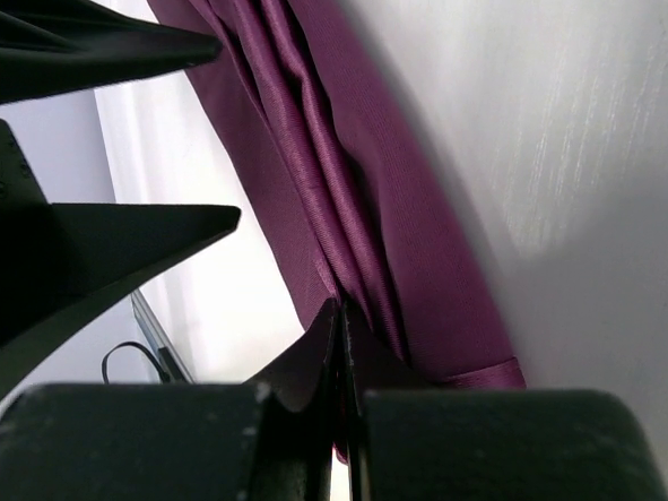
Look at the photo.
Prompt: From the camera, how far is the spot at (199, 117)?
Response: 0.272 m

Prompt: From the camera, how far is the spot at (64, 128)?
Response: 0.621 m

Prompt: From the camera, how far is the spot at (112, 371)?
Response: 0.767 m

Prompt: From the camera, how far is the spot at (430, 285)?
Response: 0.117 m

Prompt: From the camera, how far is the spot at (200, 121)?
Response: 0.272 m

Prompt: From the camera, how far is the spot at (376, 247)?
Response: 0.129 m

